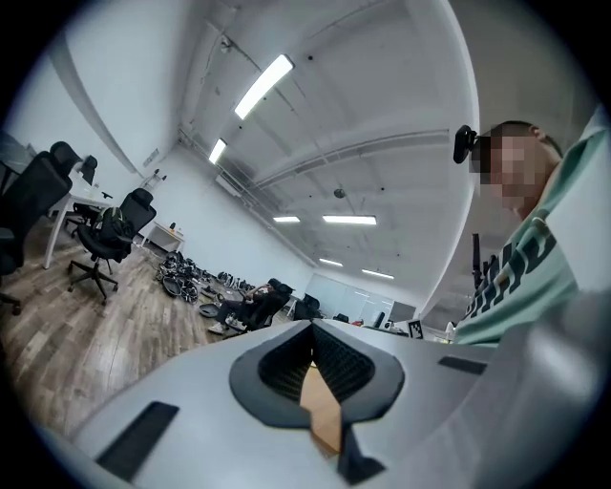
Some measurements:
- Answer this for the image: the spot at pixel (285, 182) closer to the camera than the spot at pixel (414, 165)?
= no
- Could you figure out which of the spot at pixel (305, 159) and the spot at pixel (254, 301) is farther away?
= spot at pixel (305, 159)
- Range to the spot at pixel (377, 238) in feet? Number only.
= 14.9
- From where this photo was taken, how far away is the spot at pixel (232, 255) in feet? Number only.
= 16.2
